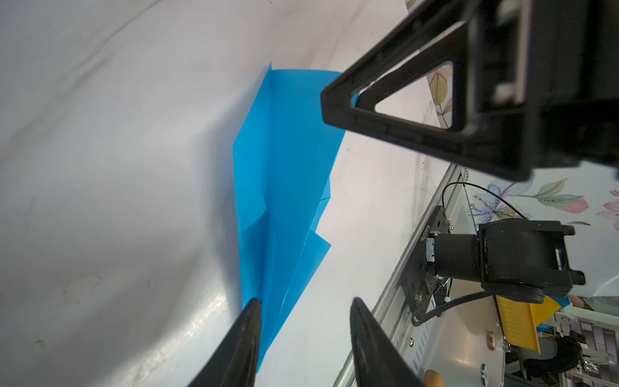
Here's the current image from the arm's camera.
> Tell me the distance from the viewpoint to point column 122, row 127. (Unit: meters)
0.115 meters
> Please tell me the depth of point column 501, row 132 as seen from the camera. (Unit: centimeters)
6.7 centimeters
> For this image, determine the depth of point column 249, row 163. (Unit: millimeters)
161 millimeters
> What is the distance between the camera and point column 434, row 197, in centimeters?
41.2 centimeters
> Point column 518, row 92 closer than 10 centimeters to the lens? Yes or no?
yes
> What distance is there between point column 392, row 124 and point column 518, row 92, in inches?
1.5 inches
